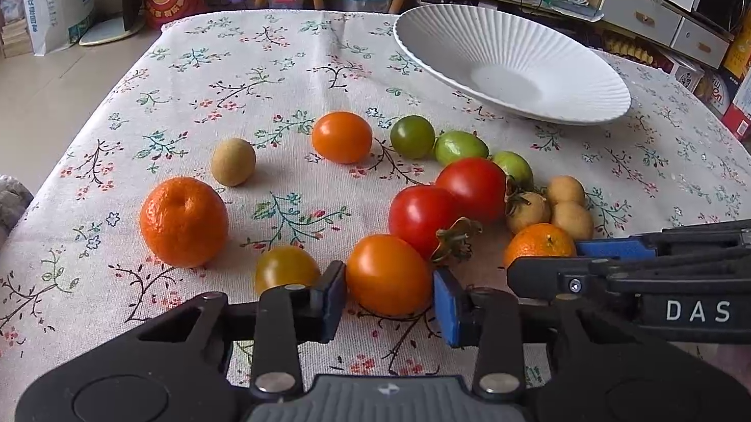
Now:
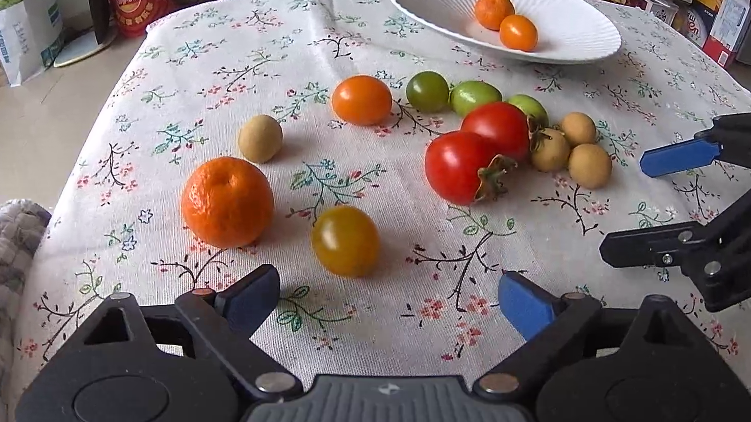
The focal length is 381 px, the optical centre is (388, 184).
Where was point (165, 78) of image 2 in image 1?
[164, 83]
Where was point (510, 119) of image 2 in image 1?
[487, 179]
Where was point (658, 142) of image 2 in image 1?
[654, 216]
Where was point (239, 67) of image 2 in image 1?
[235, 84]
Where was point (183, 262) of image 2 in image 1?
[137, 271]
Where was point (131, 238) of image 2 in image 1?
[96, 238]
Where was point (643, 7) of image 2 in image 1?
[668, 69]
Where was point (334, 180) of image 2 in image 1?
[296, 216]
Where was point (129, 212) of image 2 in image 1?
[99, 212]
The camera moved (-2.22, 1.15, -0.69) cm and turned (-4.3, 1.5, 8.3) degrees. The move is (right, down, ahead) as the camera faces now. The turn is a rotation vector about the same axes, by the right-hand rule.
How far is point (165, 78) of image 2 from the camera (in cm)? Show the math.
In image 1: (164, 83)
Lens distortion: too large to triangulate
Estimated depth ≈ 26.4 cm
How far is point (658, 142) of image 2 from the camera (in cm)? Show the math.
In image 1: (654, 216)
Lens distortion: too large to triangulate
Estimated depth ≈ 24.7 cm
